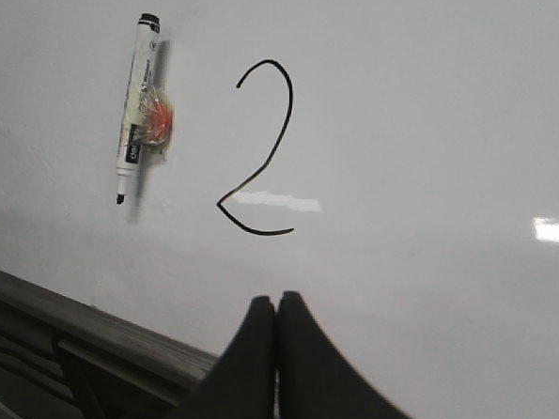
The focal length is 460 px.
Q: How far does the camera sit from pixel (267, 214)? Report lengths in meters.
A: 0.292m.
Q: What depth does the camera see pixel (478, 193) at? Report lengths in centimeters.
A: 22.5cm.
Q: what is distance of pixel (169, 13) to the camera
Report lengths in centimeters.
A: 35.6cm.
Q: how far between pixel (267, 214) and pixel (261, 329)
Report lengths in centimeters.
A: 19.9cm.
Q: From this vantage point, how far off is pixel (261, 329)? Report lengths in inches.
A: 3.7in.
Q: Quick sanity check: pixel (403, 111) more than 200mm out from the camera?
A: Yes.
